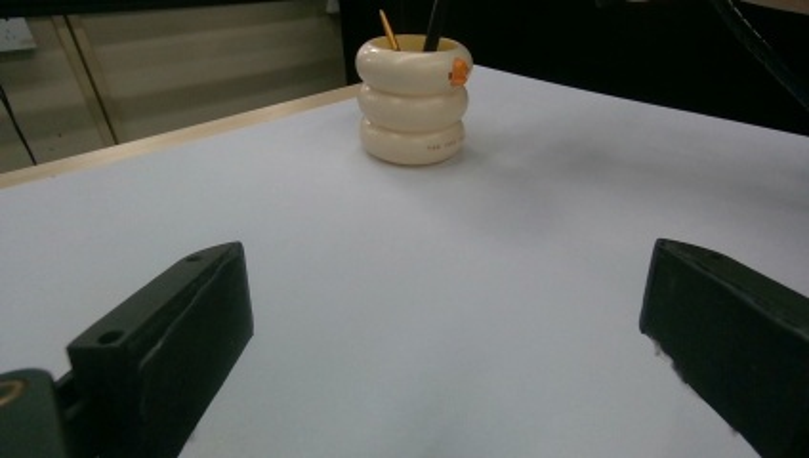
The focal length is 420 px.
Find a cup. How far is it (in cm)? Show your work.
Location: (414, 98)
Opposite edges: (357, 100), (466, 100)
Size in the image = 466 - 357 = 109 px
Actual size ≈ 9.6 cm
Depth = focal length × actual size / size in the image = 420 × 9.6 / 109 = 37.0 cm
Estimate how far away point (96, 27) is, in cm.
117.0
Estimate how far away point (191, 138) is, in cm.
47.7
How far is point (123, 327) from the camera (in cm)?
6.0
